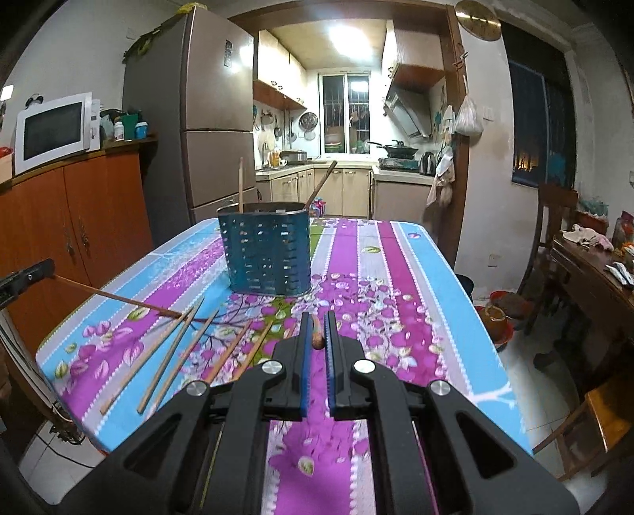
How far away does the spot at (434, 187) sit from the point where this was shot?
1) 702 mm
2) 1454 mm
2) 1454 mm

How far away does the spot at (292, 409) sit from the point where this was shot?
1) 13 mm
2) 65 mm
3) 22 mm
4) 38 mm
2) 65 mm

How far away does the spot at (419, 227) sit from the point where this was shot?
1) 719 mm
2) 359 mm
1) 719 mm

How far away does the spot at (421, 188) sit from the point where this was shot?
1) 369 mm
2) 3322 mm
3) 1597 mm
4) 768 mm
3) 1597 mm

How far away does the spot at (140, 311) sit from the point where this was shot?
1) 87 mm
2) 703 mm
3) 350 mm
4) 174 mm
3) 350 mm

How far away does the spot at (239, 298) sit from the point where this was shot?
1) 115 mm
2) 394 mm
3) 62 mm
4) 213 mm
2) 394 mm

